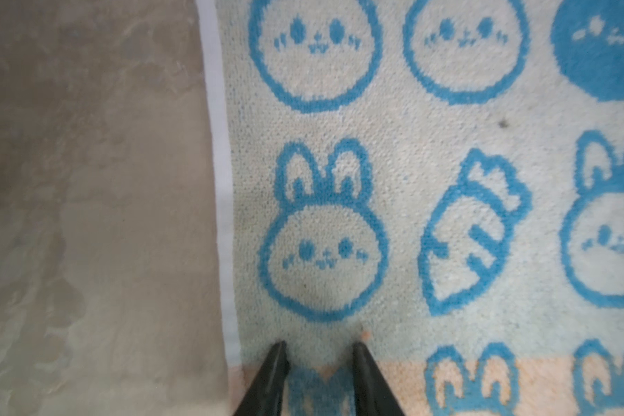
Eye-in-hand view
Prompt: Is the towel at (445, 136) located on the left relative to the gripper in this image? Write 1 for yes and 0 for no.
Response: 0

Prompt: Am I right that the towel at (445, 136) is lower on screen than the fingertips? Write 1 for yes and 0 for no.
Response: 0.

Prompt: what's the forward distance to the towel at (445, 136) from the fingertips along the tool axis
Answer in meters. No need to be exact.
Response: 0.03m.

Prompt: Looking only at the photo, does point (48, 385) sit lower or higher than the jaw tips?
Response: Lower.

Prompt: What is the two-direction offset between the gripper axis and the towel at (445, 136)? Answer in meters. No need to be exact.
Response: Right by 0.05m, up by 0.07m.

